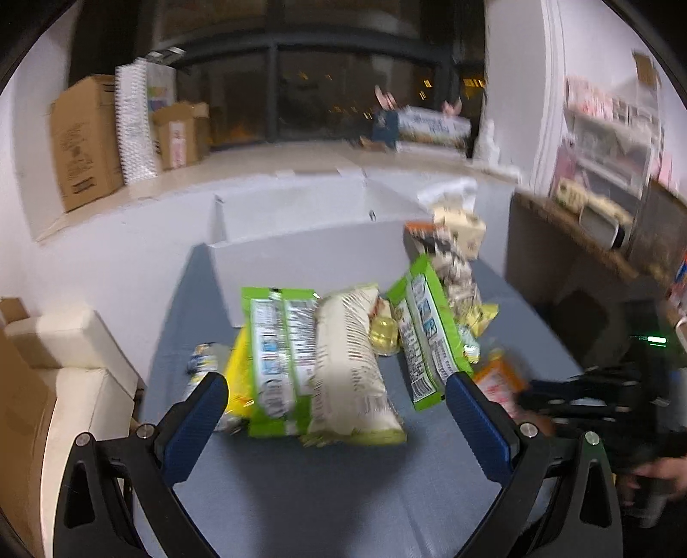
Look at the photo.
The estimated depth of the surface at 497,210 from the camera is 633 mm.
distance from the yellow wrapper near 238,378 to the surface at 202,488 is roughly 115 mm
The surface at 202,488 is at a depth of 165 mm.
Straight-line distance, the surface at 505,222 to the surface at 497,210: 66 mm.
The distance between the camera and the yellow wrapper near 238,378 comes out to 221 mm.
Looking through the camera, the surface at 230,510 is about 154 mm away.
